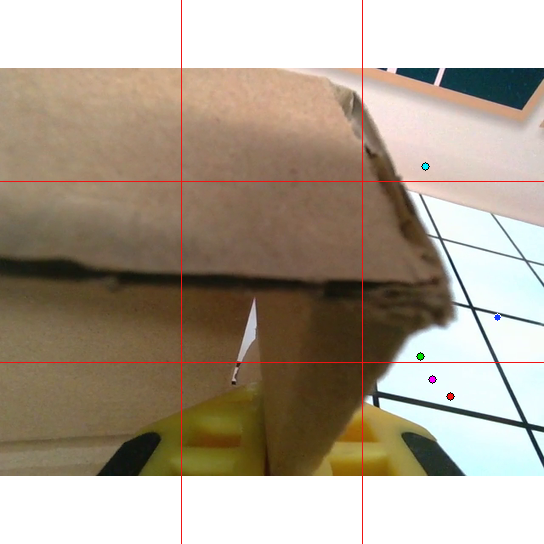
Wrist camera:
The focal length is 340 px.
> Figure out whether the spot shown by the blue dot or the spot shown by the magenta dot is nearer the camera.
Between the spot shown by the magenta dot and the spot shown by the blue dot, the one closer to the camera is the spot shown by the magenta dot.
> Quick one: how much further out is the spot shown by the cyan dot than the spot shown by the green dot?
Subtracting the depth of the spot shown by the green dot from that of the spot shown by the cyan dot gives 8.3 in.
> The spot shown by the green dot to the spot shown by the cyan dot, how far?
The straight-line distance between the spot shown by the green dot and the spot shown by the cyan dot is 12.1 in.
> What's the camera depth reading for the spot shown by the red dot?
In this image, the depth of the spot shown by the red dot is roughly 8.3 in.
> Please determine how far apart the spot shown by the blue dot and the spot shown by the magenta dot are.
Measured point to point, the spot shown by the blue dot and the spot shown by the magenta dot are 4.3 in apart.
